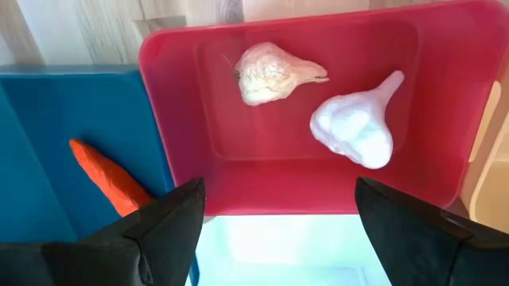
[request] Distance and direction, both horizontal and vertical, from the gripper's aim to the garlic at (273, 71)? (Unit: metres) Just the number. Use signs: + is right and up.
[reply] [+0.000, +0.044]
[request] What's the camera's distance to the garlic at (273, 71)? (Unit: metres) Just the number.
[reply] 0.163
